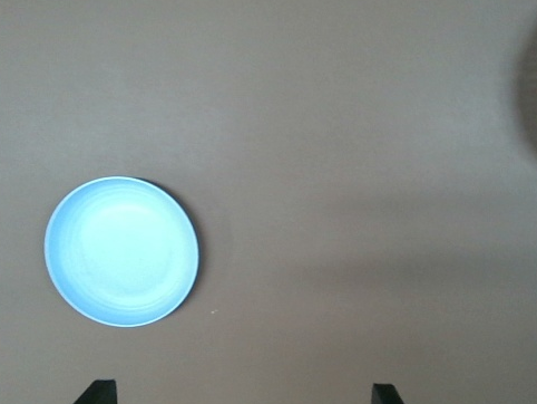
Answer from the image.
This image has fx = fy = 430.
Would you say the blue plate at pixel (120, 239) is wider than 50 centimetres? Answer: no
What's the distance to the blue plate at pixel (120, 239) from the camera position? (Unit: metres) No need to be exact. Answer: Estimated at 0.58 metres.
